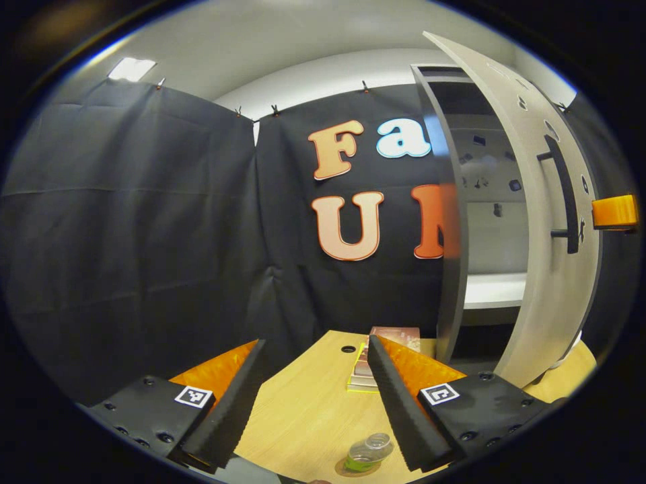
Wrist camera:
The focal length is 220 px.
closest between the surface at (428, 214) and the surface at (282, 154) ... surface at (428, 214)
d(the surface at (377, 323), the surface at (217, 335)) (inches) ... 27
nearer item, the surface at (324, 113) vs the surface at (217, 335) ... surface at (217, 335)
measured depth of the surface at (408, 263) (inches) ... 30
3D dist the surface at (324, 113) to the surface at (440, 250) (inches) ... 35
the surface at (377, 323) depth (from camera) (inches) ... 35
